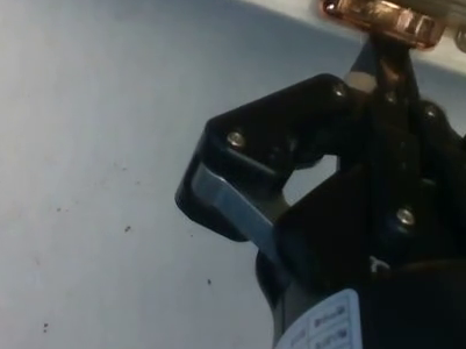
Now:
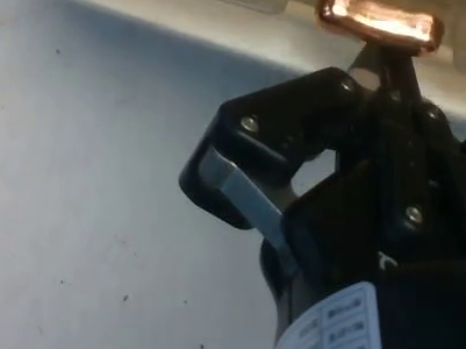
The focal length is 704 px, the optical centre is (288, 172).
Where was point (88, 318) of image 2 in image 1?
[86, 249]
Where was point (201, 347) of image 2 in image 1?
[207, 281]
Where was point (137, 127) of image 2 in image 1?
[139, 45]
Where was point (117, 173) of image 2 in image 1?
[117, 96]
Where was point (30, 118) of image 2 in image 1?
[20, 30]
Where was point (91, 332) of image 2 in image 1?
[89, 263]
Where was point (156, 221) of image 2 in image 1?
[159, 150]
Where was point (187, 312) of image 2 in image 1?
[192, 246]
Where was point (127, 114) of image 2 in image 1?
[128, 30]
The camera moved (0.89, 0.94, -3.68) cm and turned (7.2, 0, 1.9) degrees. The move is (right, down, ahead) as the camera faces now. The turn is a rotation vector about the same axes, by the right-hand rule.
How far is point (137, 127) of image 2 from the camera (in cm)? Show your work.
Same point in image 1: (139, 45)
Lens distortion: small
Corrected for the turn = (139, 45) rotated by (-7.2, 0, -1.9) degrees = (138, 140)
Parallax in y = 140 - 127 = 13 px
Pixels from centre = 140 - 172 = -32 px
Depth = (focal length × move down - pixels from centre × move ahead) / parallax = (704 × 0.94 - (-32) × (-3.68)) / 13 = (661.76 - 117.76) / 13 = 544 / 13 = 41.8 cm
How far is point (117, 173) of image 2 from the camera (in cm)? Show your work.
Same point in image 1: (117, 96)
Lens distortion: small
Corrected for the turn = (117, 96) rotated by (-7.2, 0, -1.9) degrees = (117, 190)
Parallax in y = 190 - 173 = 17 px
Pixels from centre = 190 - 172 = 18 px
Depth = (focal length × move down - pixels from centre × move ahead) / parallax = (704 × 0.94 - 18 × (-3.68)) / 17 = (661.76 - (-66.24)) / 17 = 728 / 17 = 42.8 cm
